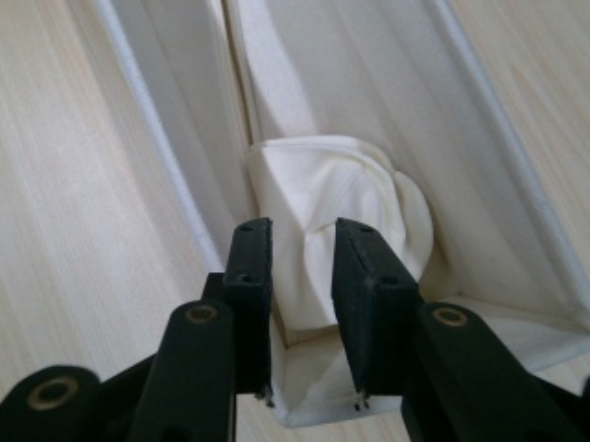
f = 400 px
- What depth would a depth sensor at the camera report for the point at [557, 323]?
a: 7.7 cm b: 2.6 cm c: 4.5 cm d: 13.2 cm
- d
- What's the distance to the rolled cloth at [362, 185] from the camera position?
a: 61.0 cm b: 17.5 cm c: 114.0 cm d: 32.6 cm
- b
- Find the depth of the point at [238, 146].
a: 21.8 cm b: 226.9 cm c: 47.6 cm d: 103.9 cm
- a
